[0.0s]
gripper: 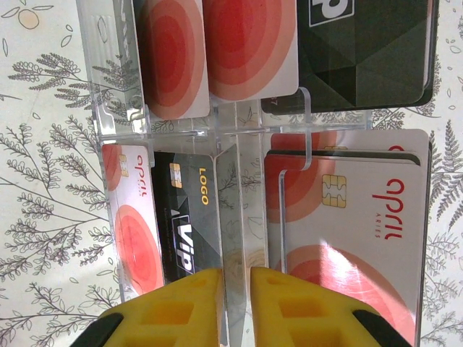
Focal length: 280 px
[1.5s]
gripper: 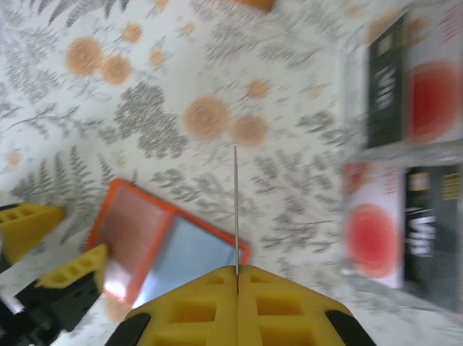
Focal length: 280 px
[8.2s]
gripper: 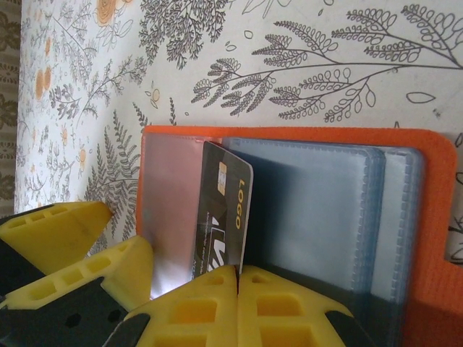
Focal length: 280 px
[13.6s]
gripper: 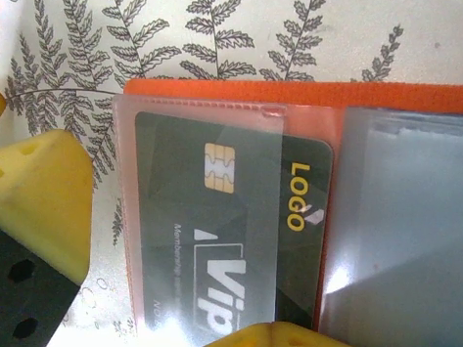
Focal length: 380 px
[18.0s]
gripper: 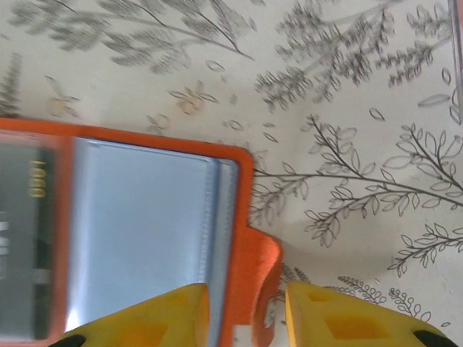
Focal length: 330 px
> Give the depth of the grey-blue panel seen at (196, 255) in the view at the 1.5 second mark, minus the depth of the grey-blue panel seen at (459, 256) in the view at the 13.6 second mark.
18.8 centimetres
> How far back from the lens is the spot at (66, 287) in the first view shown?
17.0 centimetres
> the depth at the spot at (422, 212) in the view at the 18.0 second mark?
10.8 centimetres
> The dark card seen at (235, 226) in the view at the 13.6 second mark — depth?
9.2 centimetres
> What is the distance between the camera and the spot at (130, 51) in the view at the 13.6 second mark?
11.5 centimetres
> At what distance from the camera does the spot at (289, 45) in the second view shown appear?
24.9 centimetres
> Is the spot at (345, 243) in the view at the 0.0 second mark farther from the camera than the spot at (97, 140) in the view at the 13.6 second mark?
no
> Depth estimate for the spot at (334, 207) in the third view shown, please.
7.6 centimetres
